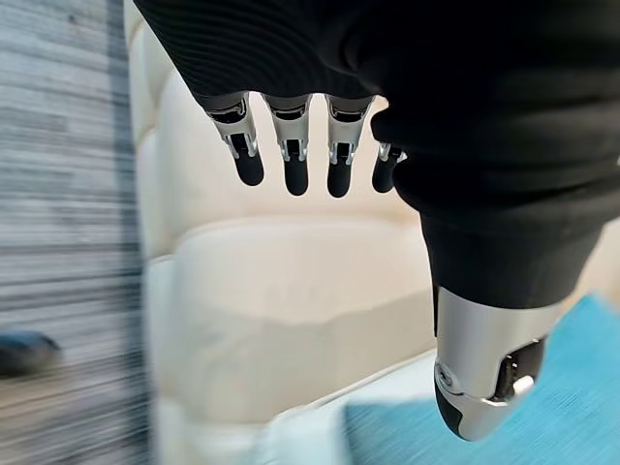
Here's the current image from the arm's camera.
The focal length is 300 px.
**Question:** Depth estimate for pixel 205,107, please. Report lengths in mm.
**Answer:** 110 mm

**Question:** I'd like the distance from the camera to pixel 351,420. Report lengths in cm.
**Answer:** 23.7 cm

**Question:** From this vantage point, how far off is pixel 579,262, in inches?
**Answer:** 2.1 in

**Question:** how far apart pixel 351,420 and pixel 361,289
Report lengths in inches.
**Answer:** 4.6 in

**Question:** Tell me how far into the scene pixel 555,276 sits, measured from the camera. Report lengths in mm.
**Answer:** 54 mm

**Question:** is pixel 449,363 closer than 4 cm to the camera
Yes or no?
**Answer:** No

